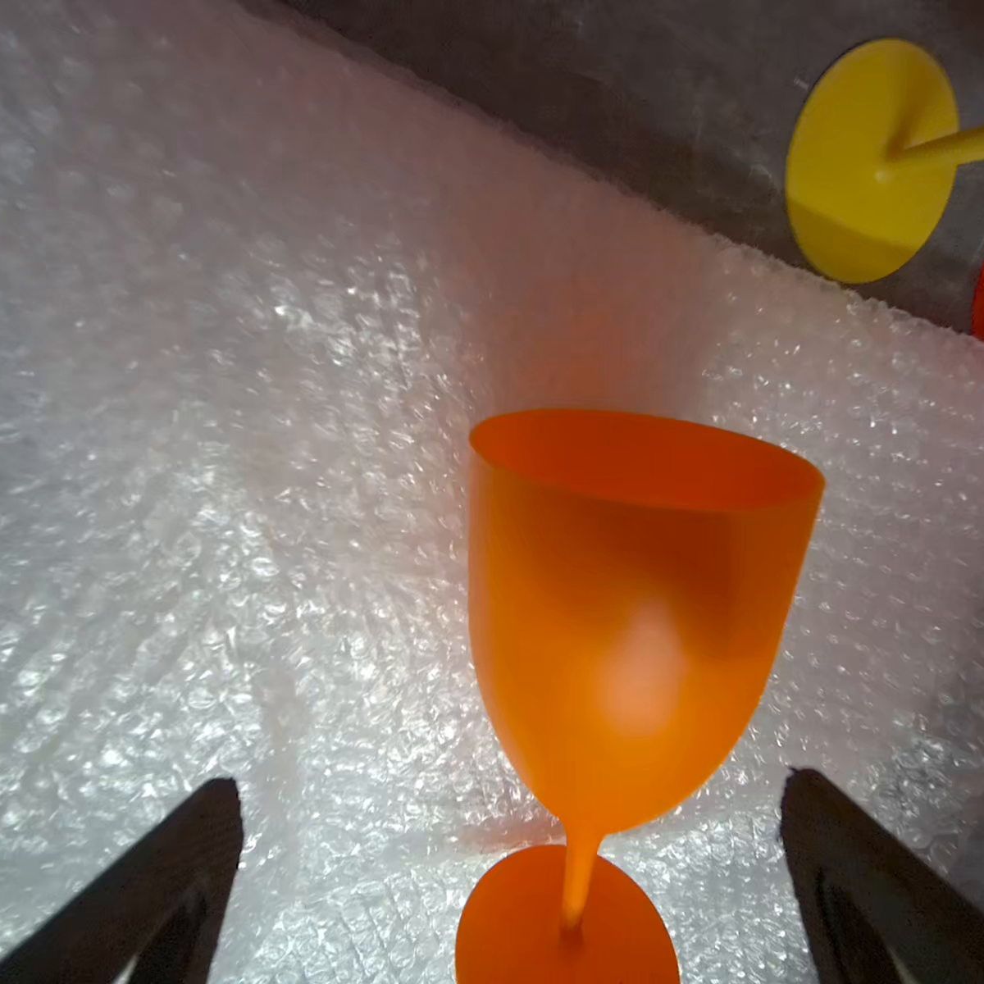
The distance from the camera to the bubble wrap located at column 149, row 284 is 13.2 centimetres.
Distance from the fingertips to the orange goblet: 5.1 centimetres.
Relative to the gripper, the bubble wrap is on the left.
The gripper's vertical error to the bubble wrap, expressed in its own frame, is 6.9 centimetres up.
